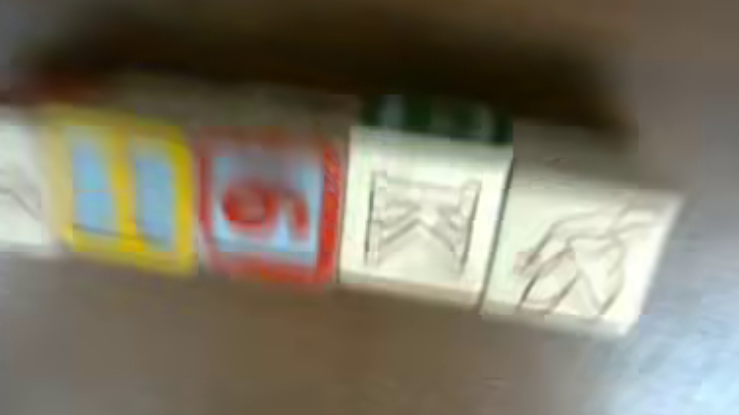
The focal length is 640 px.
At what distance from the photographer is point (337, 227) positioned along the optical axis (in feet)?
0.41

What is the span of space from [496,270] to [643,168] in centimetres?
4.6

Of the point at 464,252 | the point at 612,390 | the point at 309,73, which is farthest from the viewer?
the point at 612,390

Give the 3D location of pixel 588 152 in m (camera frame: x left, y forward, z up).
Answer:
(-0.046, 0.134, 0.012)

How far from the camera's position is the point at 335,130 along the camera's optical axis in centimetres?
12.4

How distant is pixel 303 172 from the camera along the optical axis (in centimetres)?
12.2

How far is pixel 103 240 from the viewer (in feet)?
0.45

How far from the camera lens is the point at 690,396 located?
0.541ft

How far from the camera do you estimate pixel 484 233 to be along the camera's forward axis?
122 millimetres

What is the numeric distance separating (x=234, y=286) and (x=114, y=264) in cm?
3.4

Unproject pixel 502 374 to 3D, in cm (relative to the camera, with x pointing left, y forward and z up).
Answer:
(-3.6, 17.1, -4.5)

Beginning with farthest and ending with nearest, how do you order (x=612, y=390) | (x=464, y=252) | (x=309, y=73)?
(x=612, y=390)
(x=309, y=73)
(x=464, y=252)

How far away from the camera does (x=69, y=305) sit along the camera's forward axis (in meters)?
0.18

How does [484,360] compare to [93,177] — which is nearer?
[93,177]

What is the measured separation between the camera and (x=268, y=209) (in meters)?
0.13

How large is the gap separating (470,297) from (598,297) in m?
0.03

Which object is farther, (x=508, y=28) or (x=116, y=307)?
(x=116, y=307)

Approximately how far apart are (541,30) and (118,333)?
0.14 meters

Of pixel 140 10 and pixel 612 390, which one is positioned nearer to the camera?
pixel 140 10

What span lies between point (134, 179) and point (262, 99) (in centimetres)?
3.4

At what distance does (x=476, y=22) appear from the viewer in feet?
0.45

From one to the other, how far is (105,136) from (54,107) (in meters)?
0.01

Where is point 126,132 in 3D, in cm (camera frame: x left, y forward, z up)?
(4.7, 12.4, 1.4)
